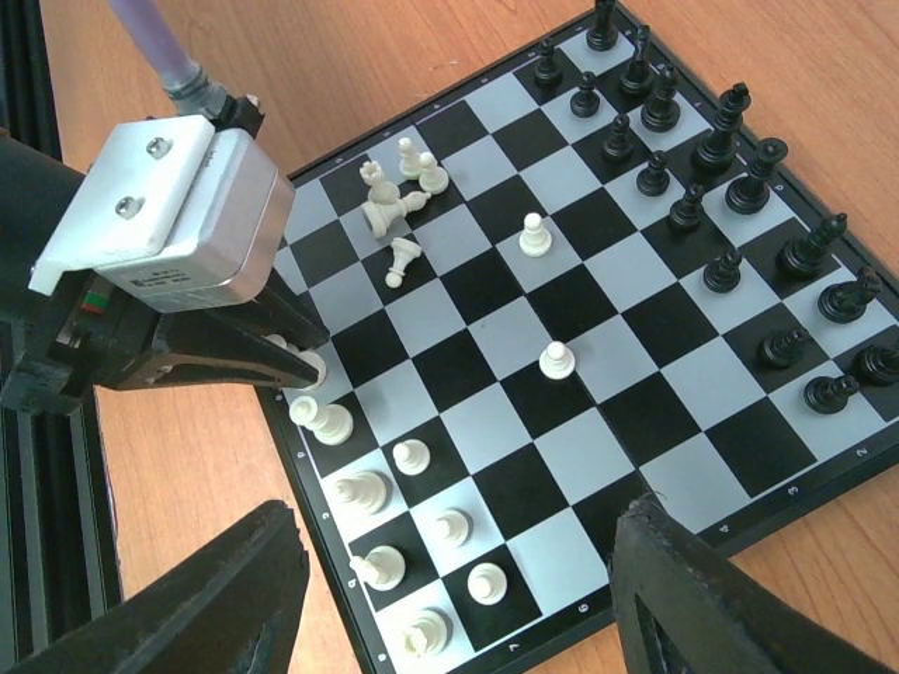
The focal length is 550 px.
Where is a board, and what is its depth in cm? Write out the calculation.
Location: (669, 410)
Endpoints: (293, 486), (815, 199)
Size in the image = √((815 − 293)² + (486 − 199)²) = 596 px
Actual size ≈ 28.0 cm
Distance from the camera = focal length × actual size / size in the image = 550 × 28.0 / 596 = 25.8 cm
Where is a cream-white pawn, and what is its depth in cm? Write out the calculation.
Location: (556, 358)
Endpoints: (544, 374), (569, 349)
Size in the image = √((569 − 544)² + (374 − 349)²) = 35 px
Actual size ≈ 1.6 cm
Distance from the camera = focal length × actual size / size in the image = 550 × 1.6 / 35 = 25.1 cm
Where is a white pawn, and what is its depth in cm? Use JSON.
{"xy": [329, 421], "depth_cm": 24.9}
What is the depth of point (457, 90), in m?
0.32
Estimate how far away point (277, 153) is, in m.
0.35
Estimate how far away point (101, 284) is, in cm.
16.8
